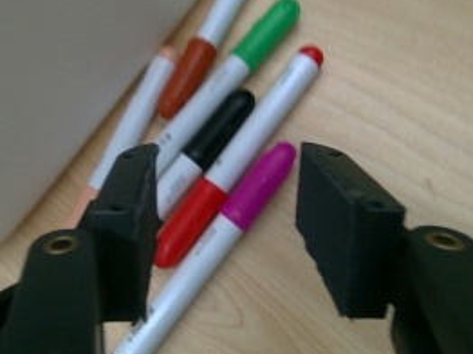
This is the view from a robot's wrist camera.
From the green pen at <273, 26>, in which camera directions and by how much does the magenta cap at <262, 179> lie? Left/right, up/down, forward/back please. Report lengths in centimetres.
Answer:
1.0 left, 8.0 down, 2.5 back
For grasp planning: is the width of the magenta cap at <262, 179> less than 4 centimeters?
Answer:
Yes
